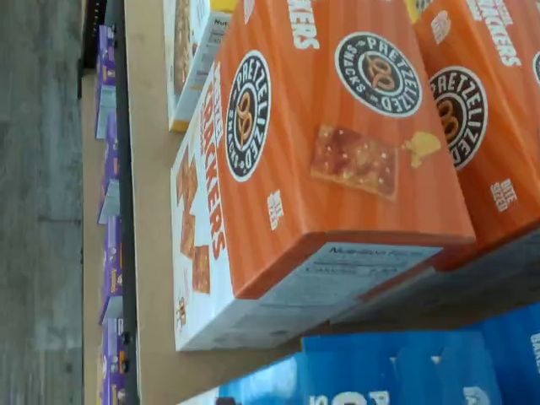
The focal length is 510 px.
(1) Depth estimate for point (172, 292), please. Report lengths in metres. Format: JSON
Solution: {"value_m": 0.356}
(2) Point (103, 170) and point (218, 388): distance (metres)? Format: JSON
Solution: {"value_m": 0.808}
(3) Is it the case that point (187, 261) is closer to the camera than point (218, 388)? Format: JSON
Solution: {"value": false}
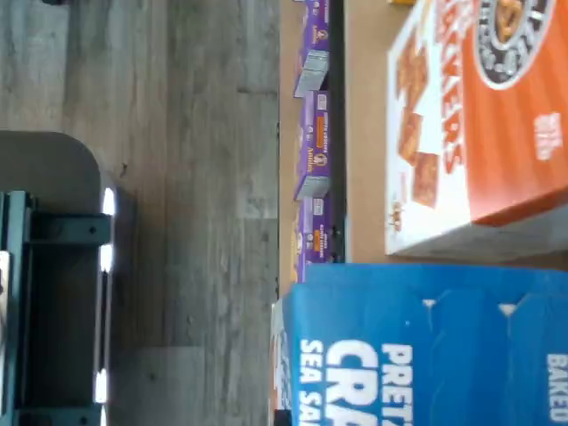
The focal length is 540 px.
(4) Depth estimate for point (171, 12), please. Report lengths in metres. Format: JSON
Solution: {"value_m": 1.137}
(5) Point (549, 249) and point (316, 86): distance (metres)? Format: JSON
Solution: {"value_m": 0.764}
(6) Is it the case that point (549, 249) is closer to the camera than point (371, 245)? Format: JSON
Solution: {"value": true}
